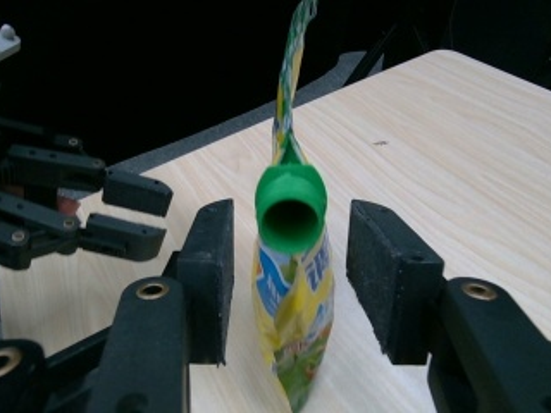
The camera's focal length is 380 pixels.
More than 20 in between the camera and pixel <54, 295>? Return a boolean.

false

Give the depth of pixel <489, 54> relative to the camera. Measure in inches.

52.4 in

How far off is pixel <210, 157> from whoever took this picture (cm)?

40.0 cm

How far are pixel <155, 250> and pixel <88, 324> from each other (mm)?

129 mm

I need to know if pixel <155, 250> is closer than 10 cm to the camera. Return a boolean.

false

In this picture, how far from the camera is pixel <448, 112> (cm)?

42.5 cm

